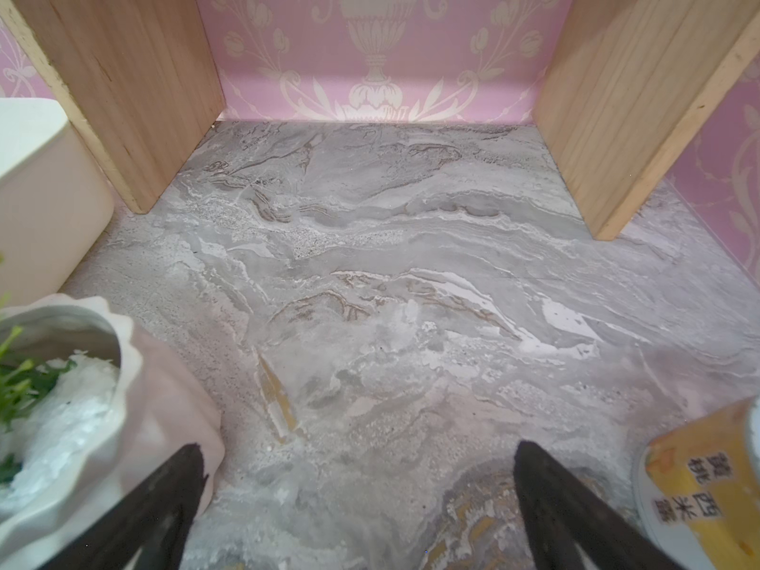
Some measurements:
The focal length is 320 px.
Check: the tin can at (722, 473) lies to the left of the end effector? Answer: nope
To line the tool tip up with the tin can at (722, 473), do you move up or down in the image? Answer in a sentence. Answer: For pointing at the tin can at (722, 473), the required shift in the wrist image is down.
